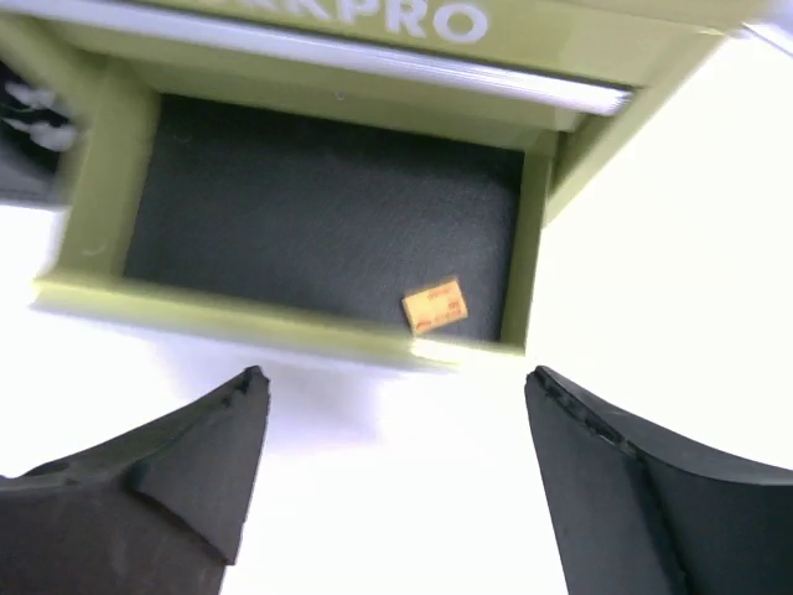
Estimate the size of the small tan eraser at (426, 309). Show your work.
Actual span: about 3.3 cm
Edges: (407, 316), (462, 297)
Span in pixels = sqrt((462 - 407)^2 + (316 - 297)^2) = 58 px
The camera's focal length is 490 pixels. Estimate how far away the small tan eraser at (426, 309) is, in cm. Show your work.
Depth = focal length * actual span / span in pixels = 490 * 3.3 / 58 = 27.9 cm
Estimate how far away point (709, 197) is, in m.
0.314
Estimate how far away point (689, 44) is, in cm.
15.1
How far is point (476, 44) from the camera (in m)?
0.166
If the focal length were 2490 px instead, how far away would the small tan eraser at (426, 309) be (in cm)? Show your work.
Depth = focal length * actual span / span in pixels = 2490 * 3.3 / 58 = 141.7 cm
